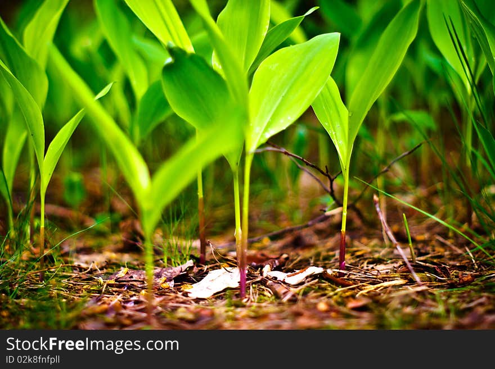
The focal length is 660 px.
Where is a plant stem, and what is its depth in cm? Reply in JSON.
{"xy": [245, 224], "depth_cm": 46.6}
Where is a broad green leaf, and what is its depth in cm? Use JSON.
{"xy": [106, 128], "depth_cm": 40.3}
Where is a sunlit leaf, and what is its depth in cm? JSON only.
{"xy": [288, 86], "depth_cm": 46.7}
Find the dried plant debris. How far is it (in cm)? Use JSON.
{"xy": [142, 276], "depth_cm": 53.4}
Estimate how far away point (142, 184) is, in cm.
41.5
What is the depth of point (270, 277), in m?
0.510
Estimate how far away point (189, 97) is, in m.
0.448
